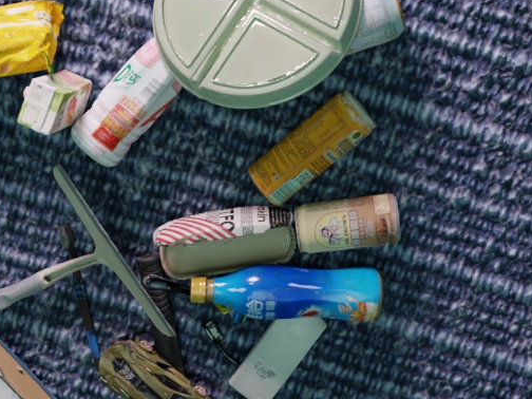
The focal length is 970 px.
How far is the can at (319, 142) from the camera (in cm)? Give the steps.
Endpoints: (260, 191), (362, 106)
Physical size ≈ 15.1 cm
Size in the image = √((362 − 260)² + (191 − 106)²) = 133 px
Distance from the camera = focal length × physical size / size in the image = 970 × 15.1 / 133 = 110.1 cm
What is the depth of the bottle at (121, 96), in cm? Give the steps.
Endpoints: (164, 62), (85, 153)
Physical size ≈ 13.6 cm
Size in the image = √((164 − 85)² + (153 − 62)²) = 121 px
Distance from the camera = focal length × physical size / size in the image = 970 × 13.6 / 121 = 109.0 cm
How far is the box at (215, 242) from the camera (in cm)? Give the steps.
Endpoints: (158, 251), (295, 230)
Physical size ≈ 16.1 cm
Size in the image = √((295 − 158)² + (251 − 230)²) = 139 px
Distance from the camera = focal length × physical size / size in the image = 970 × 16.1 / 139 = 112.4 cm
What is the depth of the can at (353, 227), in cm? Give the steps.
Endpoints: (295, 230), (398, 217)
Physical size ≈ 11.9 cm
Size in the image = √((398 − 295)² + (230 − 217)²) = 104 px
Distance from the camera = focal length × physical size / size in the image = 970 × 11.9 / 104 = 111.0 cm
